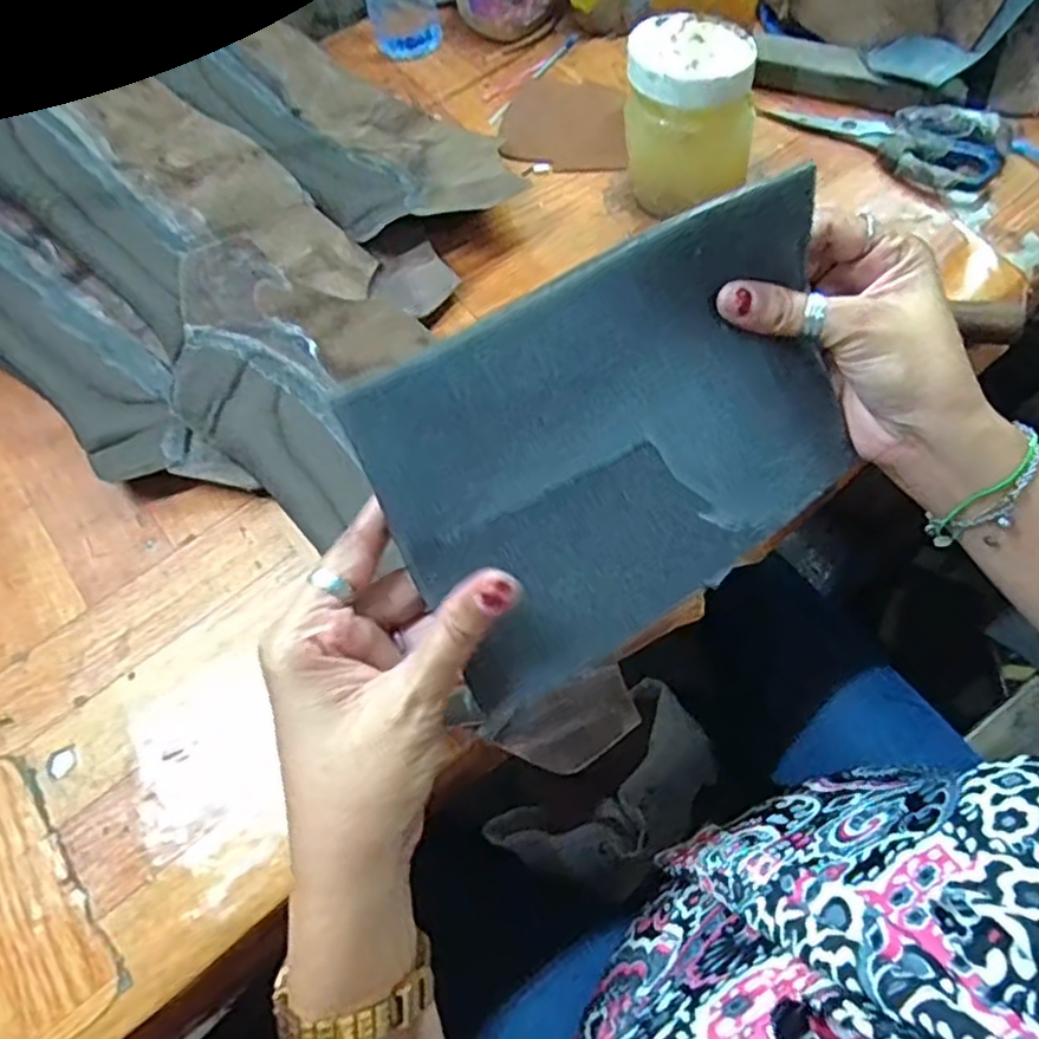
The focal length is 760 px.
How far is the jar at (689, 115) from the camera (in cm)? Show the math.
Edges: (682, 12), (672, 216)
True size ≈ 13.9 cm
Size in the image = sqrt((682 - 672)^2 + (216 - 12)^2) = 204 px
Depth = focal length * true size / size in the image = 760 * 13.9 / 204 = 51.8 cm
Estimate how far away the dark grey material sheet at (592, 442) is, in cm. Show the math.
Edges: (337, 418), (814, 170)
True size ≈ 21.3 cm
Size in the image = sqrt((814 - 337)^2 + (418 - 170)^2) = 538 px
Depth = focal length * true size / size in the image = 760 * 21.3 / 538 = 30.1 cm
